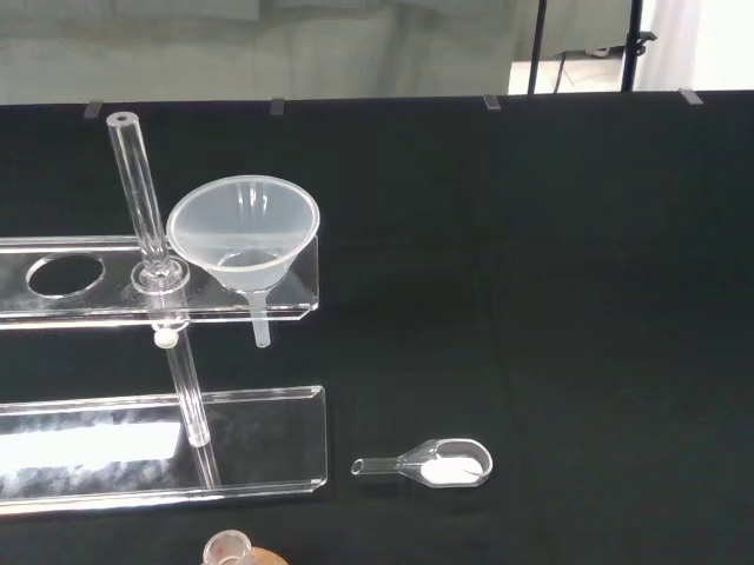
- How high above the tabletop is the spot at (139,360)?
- About 0.0 inches.
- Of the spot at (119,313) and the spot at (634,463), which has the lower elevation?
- The spot at (634,463).
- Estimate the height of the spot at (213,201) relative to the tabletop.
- About 8.4 inches.
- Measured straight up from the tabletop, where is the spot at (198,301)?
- About 7.0 inches.
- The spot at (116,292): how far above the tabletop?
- About 7.1 inches.
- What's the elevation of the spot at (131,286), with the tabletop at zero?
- About 7.1 inches.
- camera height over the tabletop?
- About 18.7 inches.
